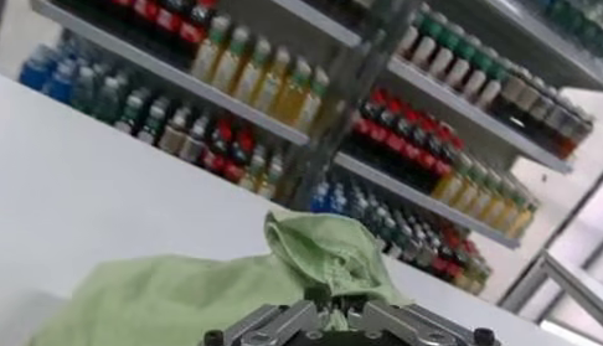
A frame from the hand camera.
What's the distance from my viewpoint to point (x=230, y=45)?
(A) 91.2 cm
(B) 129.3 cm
B
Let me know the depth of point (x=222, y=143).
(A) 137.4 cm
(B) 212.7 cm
A
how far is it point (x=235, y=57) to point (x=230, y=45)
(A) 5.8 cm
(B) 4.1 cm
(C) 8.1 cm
B
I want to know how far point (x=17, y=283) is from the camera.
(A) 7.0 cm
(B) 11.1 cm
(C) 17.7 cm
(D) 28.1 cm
D
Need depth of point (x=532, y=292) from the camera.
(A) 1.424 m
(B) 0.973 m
A
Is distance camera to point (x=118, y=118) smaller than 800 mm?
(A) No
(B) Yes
A
